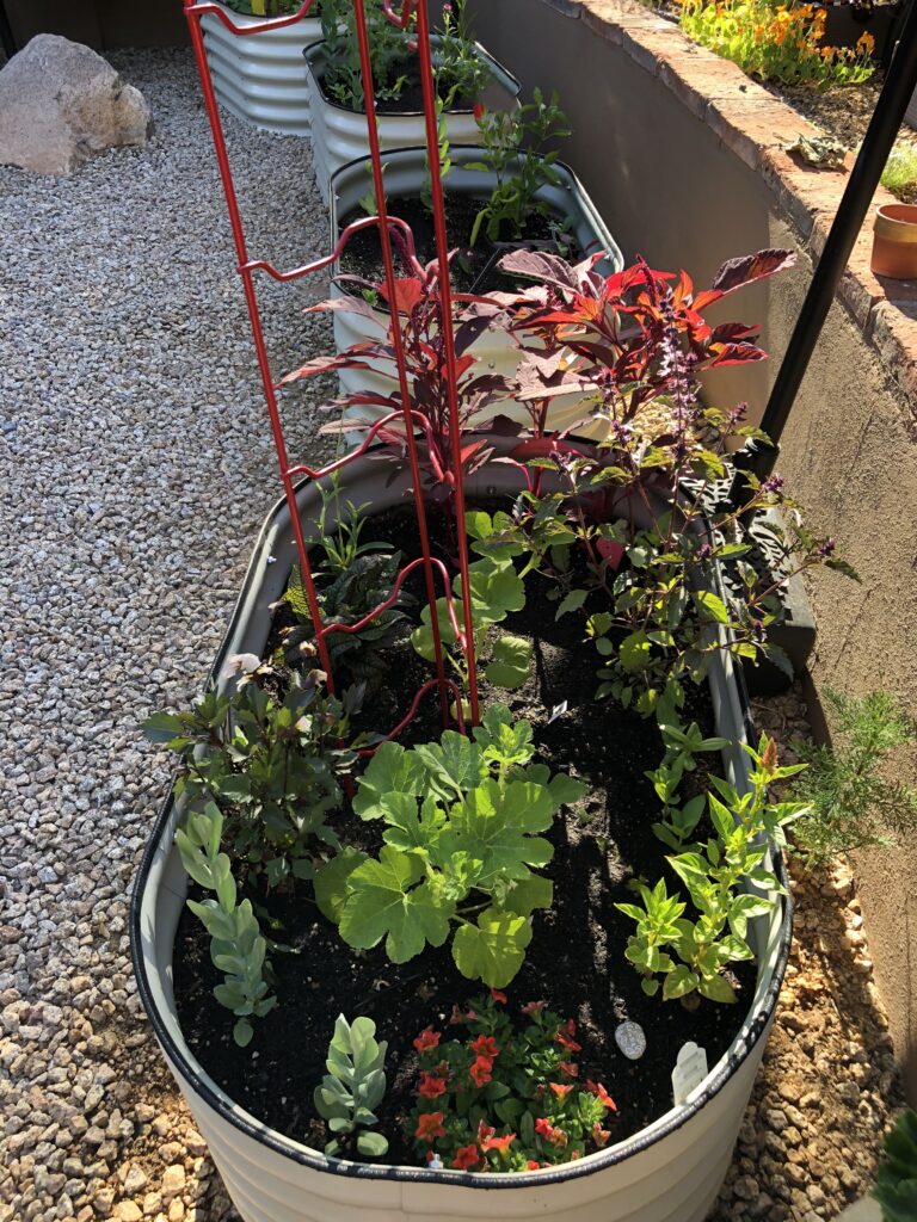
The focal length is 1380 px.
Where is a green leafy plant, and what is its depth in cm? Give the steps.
Pixel: (453, 850)
Edges: (389, 957), (525, 722)
Size in pixels = sqrt((525 - 389)^2 + (957 - 722)^2) = 272 px
True size ≈ 28.4 cm
Depth = focal length * true size / size in pixels = 1380 * 28.4 / 272 = 144.1 cm
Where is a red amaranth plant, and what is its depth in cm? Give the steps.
Pixel: (417, 368)
Edges: (393, 226), (454, 486)
Size in pixels = sqrt((454 - 393)^2 + (486 - 226)^2) = 267 px
True size ≈ 33.5 cm
Depth = focal length * true size / size in pixels = 1380 * 33.5 / 267 = 173.1 cm
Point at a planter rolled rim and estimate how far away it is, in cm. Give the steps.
Pixel: (423, 1173)
Edges: (136, 899), (699, 1106)
Size in pixels = sqrt((699 - 136)^2 + (1106 - 899)^2) = 600 px
True size ≈ 55.6 cm
Depth = focal length * true size / size in pixels = 1380 * 55.6 / 600 = 127.9 cm
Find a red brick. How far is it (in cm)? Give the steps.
Pixel: (755, 125)
Edges: (707, 119), (816, 133)
Size in pixels = sqrt((816 - 707)^2 + (133 - 119)^2) = 110 px
True size ≈ 19.3 cm
Depth = focal length * true size / size in pixels = 1380 * 19.3 / 110 = 242.1 cm
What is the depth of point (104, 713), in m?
2.14
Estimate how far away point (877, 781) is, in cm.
171.6
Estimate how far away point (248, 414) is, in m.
2.79
